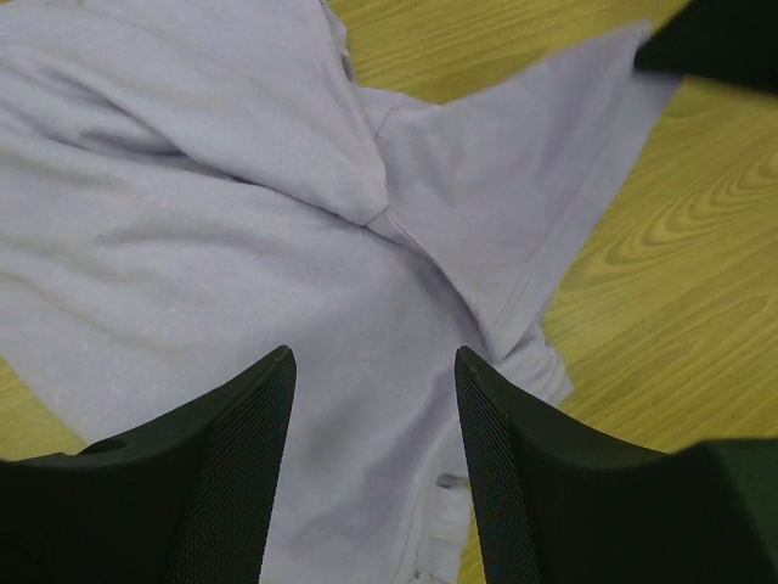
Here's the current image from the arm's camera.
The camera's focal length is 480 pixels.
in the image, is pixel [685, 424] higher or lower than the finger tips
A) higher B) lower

B

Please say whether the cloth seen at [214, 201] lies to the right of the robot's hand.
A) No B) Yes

A

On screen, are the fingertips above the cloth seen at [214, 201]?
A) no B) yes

A

